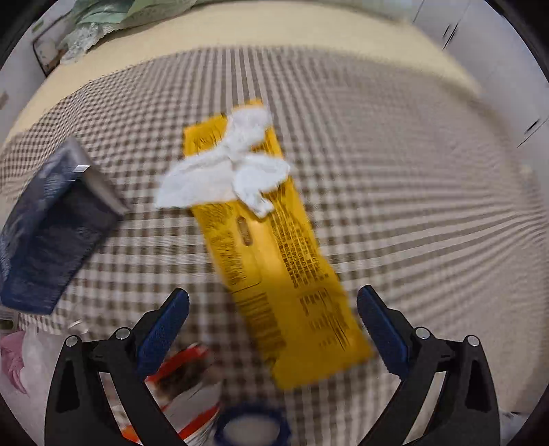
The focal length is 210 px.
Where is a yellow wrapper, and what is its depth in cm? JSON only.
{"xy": [288, 294], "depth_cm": 13.1}
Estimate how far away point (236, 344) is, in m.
0.13
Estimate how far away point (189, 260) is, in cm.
14.3
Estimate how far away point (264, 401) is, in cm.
11.7
